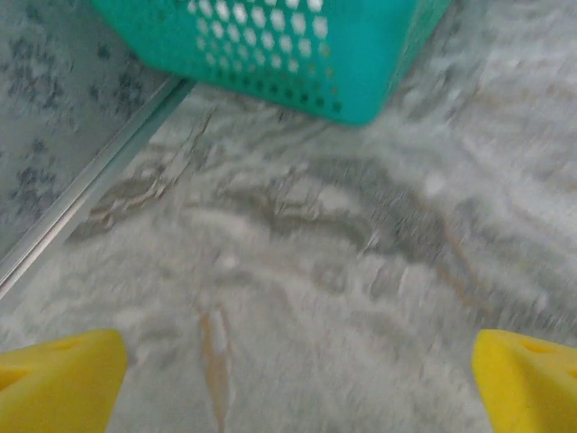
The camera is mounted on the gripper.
Can you tell how far the spot at (232, 381) is from the camera?
Answer:
14.7 centimetres.
whats closer to the camera the spot at (313, 13) or the spot at (133, 127)
Answer:
The spot at (313, 13).
Is it the case that the spot at (515, 65) lies farther from the camera than the spot at (554, 312)?
Answer:
Yes.
Range to the spot at (111, 164)?
Answer:
24.6 centimetres.
Need depth of the spot at (91, 92) from the camera.
Answer:
28.1 centimetres.
